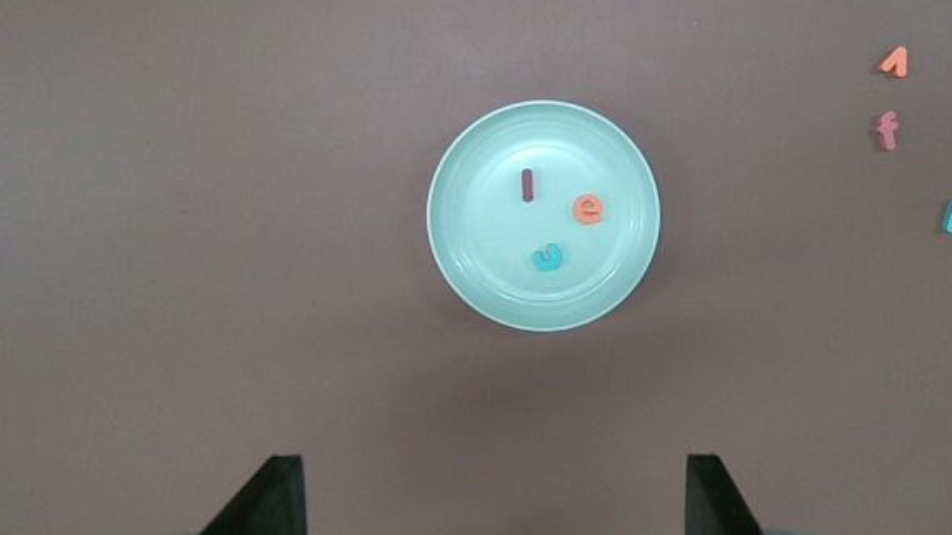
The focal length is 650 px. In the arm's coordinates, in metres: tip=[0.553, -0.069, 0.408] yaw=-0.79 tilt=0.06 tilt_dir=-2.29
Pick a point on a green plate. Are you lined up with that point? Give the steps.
Green plate: pixel (542, 207)
Where the gripper would land: (525, 226)
Gap right in the image: about 0.015 m
Gap up in the image: about 0.016 m
Image right, in the arm's axes = (cos(yaw), sin(yaw)) = (cos(-0.79), sin(-0.79)) = (0.704, -0.710)
Image up, in the arm's axes = (-sin(yaw), cos(yaw)) = (0.710, 0.704)
Move = gap right * image right + gap up * image up = 0.015 * (0.704, -0.710) + 0.016 * (0.710, 0.704) = (0.022, 0.001) m
Target = tip + move = (0.553, -0.069) + (0.022, 0.001) = (0.575, -0.068) m
Distance to move = sqrt(0.022^2 + 0.001^2) = 0.022 m
Lined up (within 0.02 m)? 0.022 >= 0.02, so no
